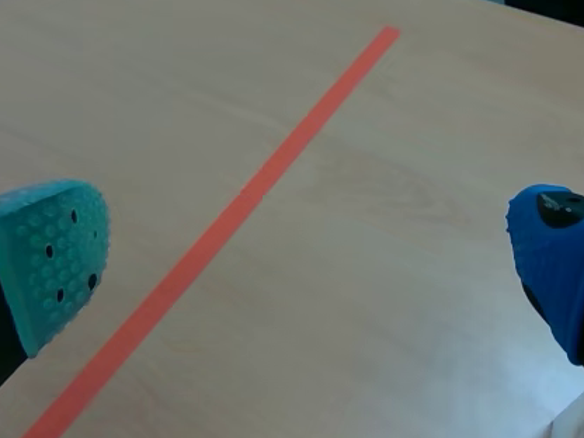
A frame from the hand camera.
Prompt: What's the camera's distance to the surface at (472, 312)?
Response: 14.9in

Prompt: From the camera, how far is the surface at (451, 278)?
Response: 15.6in

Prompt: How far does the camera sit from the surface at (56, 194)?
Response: 4.3in

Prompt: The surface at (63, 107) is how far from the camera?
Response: 21.4in

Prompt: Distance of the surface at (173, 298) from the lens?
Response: 16.1in

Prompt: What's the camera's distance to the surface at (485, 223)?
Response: 16.5in

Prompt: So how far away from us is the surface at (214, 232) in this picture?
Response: 17.3in

